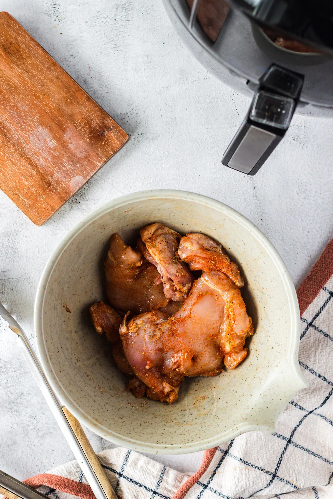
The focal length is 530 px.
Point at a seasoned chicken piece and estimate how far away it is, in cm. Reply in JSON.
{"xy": [188, 337], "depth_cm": 51.1}
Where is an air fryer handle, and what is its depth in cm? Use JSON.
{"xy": [264, 120], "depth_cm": 40.4}
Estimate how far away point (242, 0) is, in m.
0.361
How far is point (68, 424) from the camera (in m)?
0.591
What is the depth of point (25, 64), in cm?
60.0
